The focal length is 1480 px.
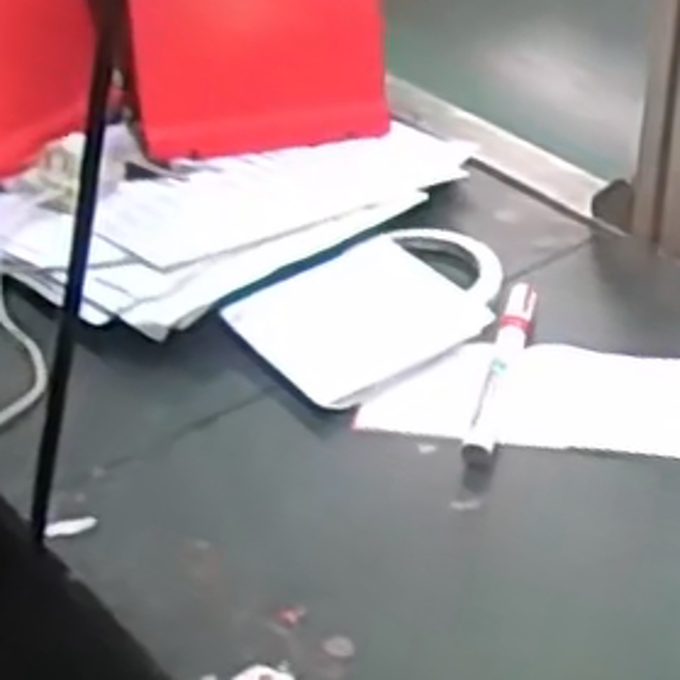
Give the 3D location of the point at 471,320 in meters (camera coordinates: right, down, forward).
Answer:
(0.071, -0.011, 0.794)

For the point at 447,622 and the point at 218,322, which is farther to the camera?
the point at 218,322

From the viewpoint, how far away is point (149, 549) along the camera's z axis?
26.08 inches

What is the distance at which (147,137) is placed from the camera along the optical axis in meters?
0.94

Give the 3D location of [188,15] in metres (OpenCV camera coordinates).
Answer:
(-0.096, -0.207, 0.939)

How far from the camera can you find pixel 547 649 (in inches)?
26.04

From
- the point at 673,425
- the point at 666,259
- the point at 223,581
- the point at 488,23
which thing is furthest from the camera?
the point at 488,23

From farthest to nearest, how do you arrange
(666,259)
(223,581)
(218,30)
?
(218,30)
(666,259)
(223,581)

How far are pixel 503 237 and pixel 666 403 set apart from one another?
17.1cm

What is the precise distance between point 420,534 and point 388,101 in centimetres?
39.2

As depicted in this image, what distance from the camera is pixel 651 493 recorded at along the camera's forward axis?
2.340 feet

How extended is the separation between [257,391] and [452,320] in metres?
0.11

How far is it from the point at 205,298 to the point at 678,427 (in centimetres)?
26.0

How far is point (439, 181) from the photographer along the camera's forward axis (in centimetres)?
89.8

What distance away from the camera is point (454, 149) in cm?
94.0

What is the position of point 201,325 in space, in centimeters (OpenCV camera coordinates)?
(-7.4, -0.8, 79.0)

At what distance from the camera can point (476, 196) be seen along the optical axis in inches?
35.57

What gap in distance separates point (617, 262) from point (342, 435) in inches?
9.04

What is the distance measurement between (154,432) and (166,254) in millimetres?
114

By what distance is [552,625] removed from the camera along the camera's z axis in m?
0.67

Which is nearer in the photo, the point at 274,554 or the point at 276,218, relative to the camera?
the point at 274,554

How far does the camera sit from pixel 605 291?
2.838ft
